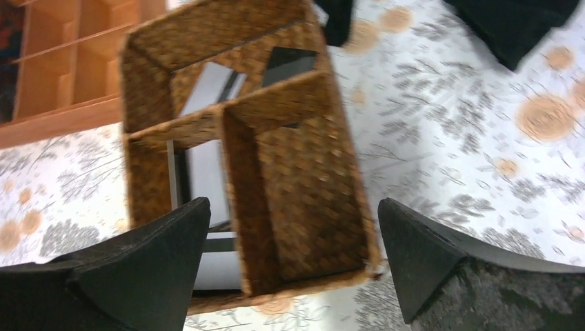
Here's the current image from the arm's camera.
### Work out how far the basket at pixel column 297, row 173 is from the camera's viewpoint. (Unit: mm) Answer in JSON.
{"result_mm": 291}

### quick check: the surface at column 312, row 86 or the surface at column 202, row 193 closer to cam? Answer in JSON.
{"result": "surface at column 312, row 86"}

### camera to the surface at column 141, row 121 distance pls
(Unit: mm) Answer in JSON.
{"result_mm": 287}

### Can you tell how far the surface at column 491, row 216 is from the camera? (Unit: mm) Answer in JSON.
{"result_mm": 242}

